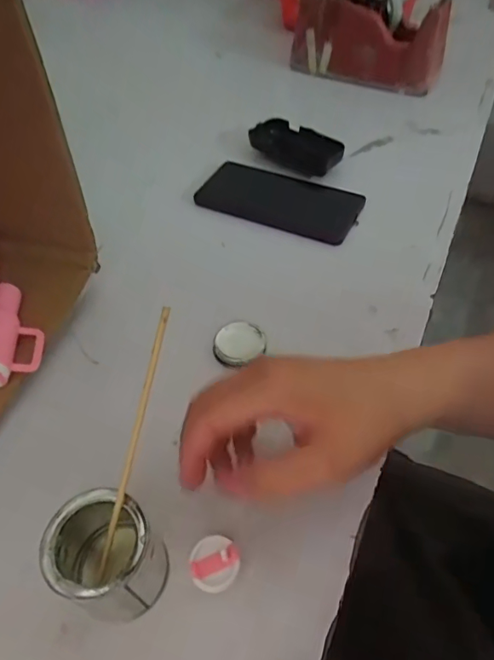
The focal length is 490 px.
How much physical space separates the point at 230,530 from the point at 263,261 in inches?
9.48

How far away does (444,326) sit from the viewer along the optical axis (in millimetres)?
1592

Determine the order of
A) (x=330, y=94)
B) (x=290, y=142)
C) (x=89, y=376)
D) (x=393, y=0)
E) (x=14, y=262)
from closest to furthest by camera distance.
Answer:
(x=89, y=376), (x=14, y=262), (x=290, y=142), (x=393, y=0), (x=330, y=94)

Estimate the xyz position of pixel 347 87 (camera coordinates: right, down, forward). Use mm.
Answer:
(136, -326, 655)

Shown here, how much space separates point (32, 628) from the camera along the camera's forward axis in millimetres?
269

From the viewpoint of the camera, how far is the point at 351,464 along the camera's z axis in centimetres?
24.3

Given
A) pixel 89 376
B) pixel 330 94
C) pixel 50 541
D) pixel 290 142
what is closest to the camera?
pixel 50 541

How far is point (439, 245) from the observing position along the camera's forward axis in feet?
1.447

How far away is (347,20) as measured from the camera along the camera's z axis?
0.611 meters

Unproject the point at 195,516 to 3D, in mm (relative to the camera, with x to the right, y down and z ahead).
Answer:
(-32, 116, 304)

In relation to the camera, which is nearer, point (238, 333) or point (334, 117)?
point (238, 333)

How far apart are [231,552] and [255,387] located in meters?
0.100

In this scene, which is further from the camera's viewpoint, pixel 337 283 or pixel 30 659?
pixel 337 283

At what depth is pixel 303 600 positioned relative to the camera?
0.873ft

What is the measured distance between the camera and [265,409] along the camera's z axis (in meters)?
0.250

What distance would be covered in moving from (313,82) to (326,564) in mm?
640

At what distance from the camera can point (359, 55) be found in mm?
658

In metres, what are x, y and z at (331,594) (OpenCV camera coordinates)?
(0.047, 0.147, 0.271)

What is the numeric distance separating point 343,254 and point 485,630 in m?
0.298

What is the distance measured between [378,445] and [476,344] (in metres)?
0.104

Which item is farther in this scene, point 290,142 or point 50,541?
point 290,142

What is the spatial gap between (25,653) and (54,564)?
72 millimetres

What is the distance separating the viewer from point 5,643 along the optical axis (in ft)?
0.869
